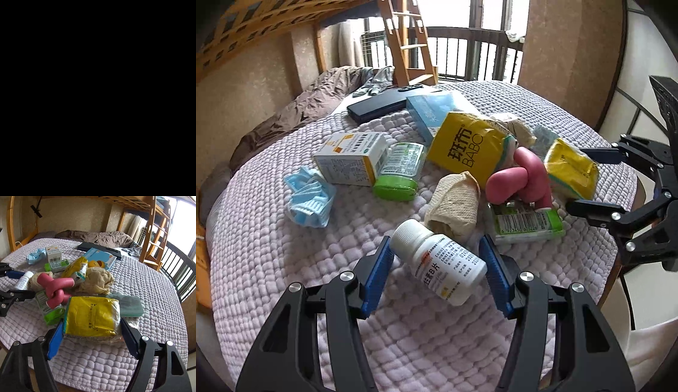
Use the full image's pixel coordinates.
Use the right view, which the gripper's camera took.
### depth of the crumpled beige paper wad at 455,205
11.4 cm

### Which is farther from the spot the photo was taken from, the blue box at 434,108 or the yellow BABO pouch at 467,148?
the blue box

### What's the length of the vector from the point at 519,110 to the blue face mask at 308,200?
34.5 cm

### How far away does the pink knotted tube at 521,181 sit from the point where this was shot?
10.6 cm

